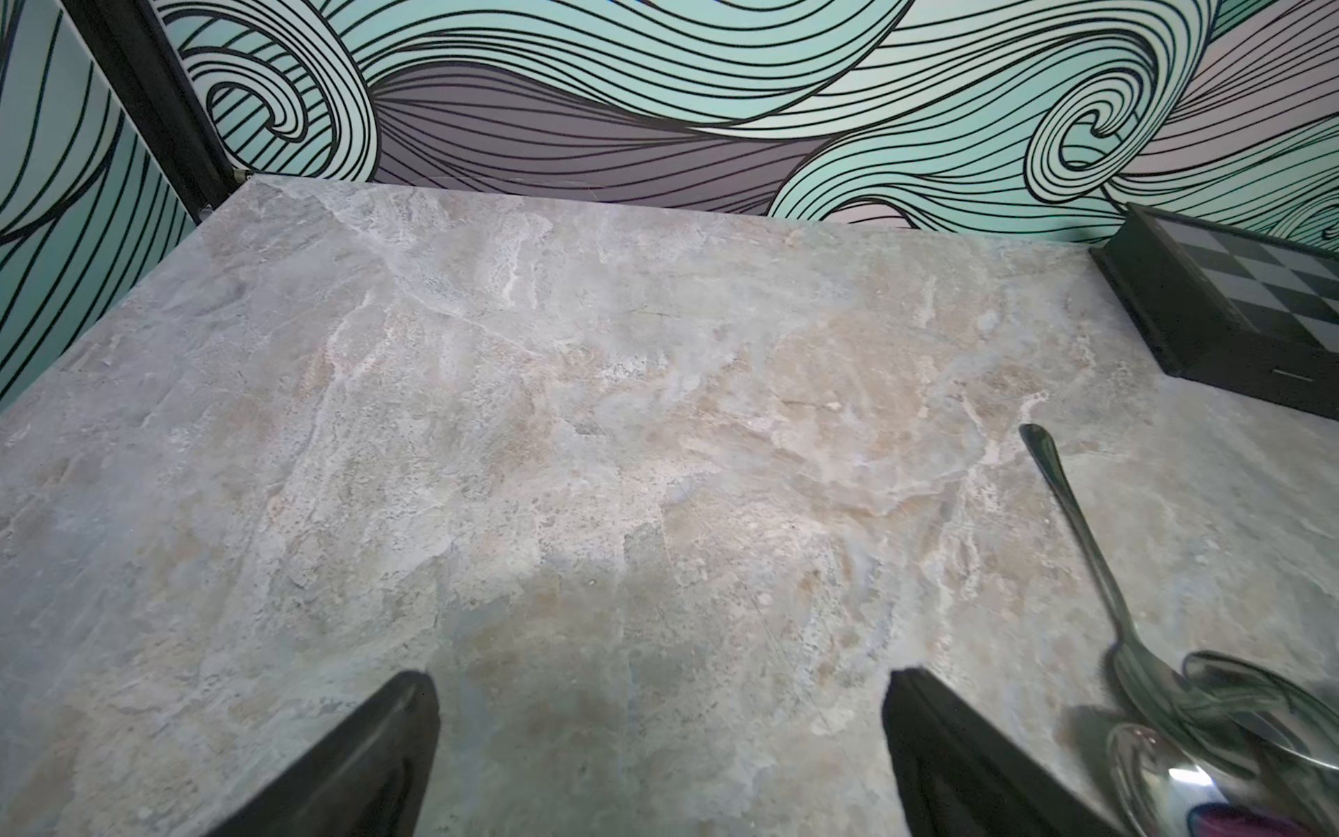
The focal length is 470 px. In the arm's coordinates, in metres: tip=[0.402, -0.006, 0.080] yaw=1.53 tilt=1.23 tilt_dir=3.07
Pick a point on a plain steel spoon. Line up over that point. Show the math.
Plain steel spoon: pixel (1155, 687)
Spot straight below the gripper: (641, 766)
Offset right in the image: about 0.202 m
Offset up in the image: about 0.027 m
Image right, in the arm's axes = (cos(yaw), sin(yaw)) = (cos(1.53), sin(1.53)) = (0.041, 0.999)
Image up, in the arm's axes = (-sin(yaw), cos(yaw)) = (-0.999, 0.041)
Move = offset right * image right + offset up * image up = 0.202 * (0.041, 0.999) + 0.027 * (-0.999, 0.041) = (-0.019, 0.203) m
Target = tip + move = (0.402, -0.006) + (-0.019, 0.203) = (0.383, 0.197) m
Distance to move = sqrt((-0.019)^2 + 0.203^2) = 0.204 m
Lined up to begin with (within 0.02 m)? 0.204 >= 0.02, so no
